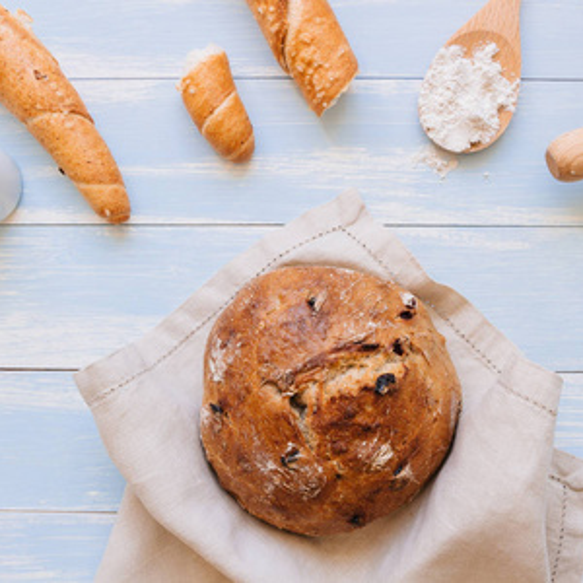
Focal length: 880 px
1. Not the length, the width: how wide is the round bread loaf?
A) 8 cm B) 15 cm C) 5 cm D) 28 cm
B
2. Hey, how wide's the baguette seen at (x=216, y=103)?
A) 6 cm B) 9 cm C) 2 cm D) 3 cm
D
3. What is the real-world size of the baguette seen at (x=216, y=103) at its longest?
A) 2 cm B) 4 cm C) 8 cm D) 15 cm
C
